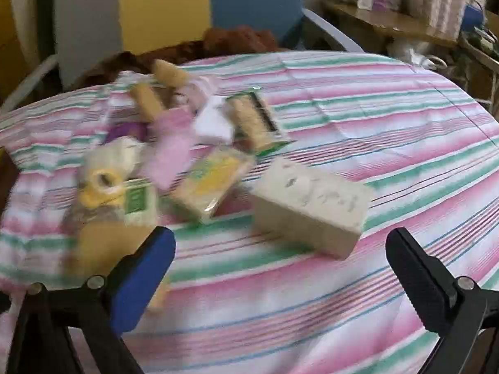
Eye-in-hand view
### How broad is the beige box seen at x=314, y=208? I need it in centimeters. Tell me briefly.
Something like 9.8 centimetres.

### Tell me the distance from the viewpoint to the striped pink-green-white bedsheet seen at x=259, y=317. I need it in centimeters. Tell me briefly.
That's 17.4 centimetres.

